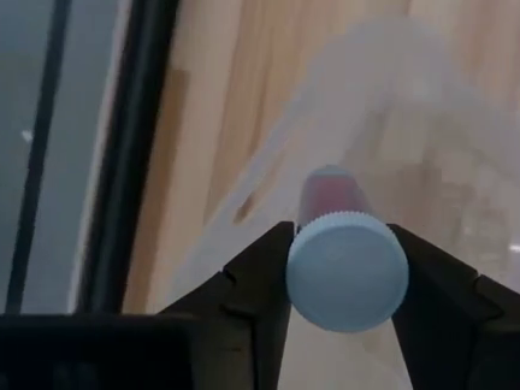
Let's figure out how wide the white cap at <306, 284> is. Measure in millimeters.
25
